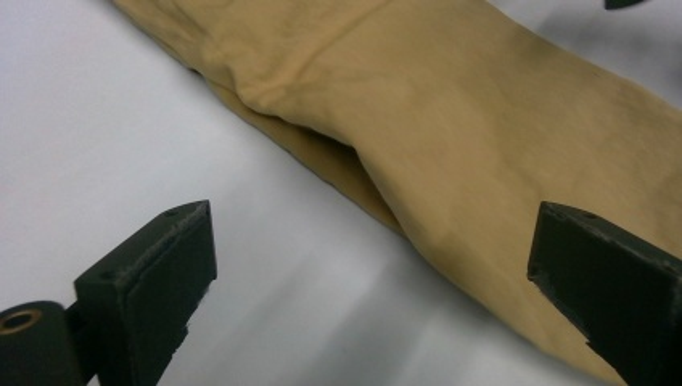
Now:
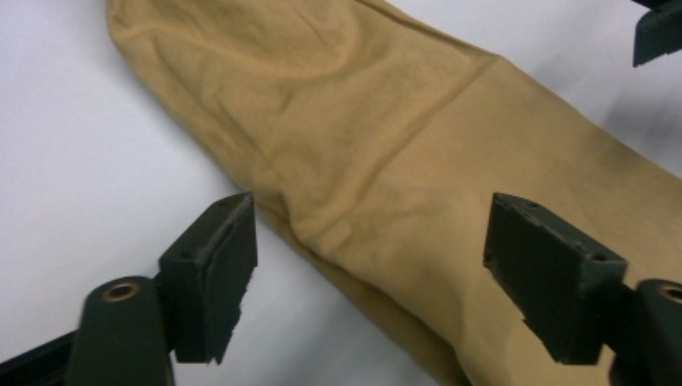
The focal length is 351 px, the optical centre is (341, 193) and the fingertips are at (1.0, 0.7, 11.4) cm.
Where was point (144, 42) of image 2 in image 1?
out of view
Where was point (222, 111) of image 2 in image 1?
[177, 9]
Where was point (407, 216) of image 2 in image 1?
[339, 88]
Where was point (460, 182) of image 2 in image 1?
[391, 70]
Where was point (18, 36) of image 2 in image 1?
out of view
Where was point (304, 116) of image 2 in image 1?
[247, 8]
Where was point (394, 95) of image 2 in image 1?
[332, 0]
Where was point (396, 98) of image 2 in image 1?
[334, 2]
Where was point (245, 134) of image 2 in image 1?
[196, 24]
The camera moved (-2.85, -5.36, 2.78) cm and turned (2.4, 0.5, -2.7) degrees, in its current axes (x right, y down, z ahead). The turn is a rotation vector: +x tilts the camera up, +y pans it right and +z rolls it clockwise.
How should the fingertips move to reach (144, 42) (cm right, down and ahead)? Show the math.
Same point in image 1: out of view, so can't triangulate
Depth ~ 16.9 cm
Right of the camera = (x - centre x) * depth / focal length = (144 - 341) * 16.9 / 351 = -9.5 cm
Down from the camera = (y - centre y) * depth / focal length = (42 - 193) * 16.9 / 351 = -7.3 cm
From the fingertips = (right, down, depth) - fingertips = (-9.5, -7.3, 16.9) - (1.0, 0.7, 11.4) = (-10.5, -8.0, 5.5) cm
Between the fingers? no
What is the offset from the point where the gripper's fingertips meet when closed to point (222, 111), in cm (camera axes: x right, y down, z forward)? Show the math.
Same point in image 1: (177, 9)
Lens distortion: small
Without the rotation = (177, 9) rotated by (-2.4, -0.5, 2.7) degrees = (185, 19)
Shift in y = 19 - 111 = -92 px
Pixels from centre = 19 - 193 = -174 px
Depth = (focal length * move down - pixels from centre * move ahead) / shift = (351 * (-5.36) - (-174) * 2.78) / (-92) = (-1881.36 - (-483.72)) / (-92) = -1397.64 / (-92) = 15.2 cm
Right of the camera = (x - centre x) * depth / focal length = (222 - 341) * 15.2 / 351 = -5.2 cm
Down from the camera = (y - centre y) * depth / focal length = (111 - 193) * 15.2 / 351 = -3.6 cm
From the fingertips = (right, down, depth) - fingertips = (-5.2, -3.6, 15.2) - (1.0, 0.7, 11.4) = (-6.2, -4.3, 3.8) cm
Between the fingers? no
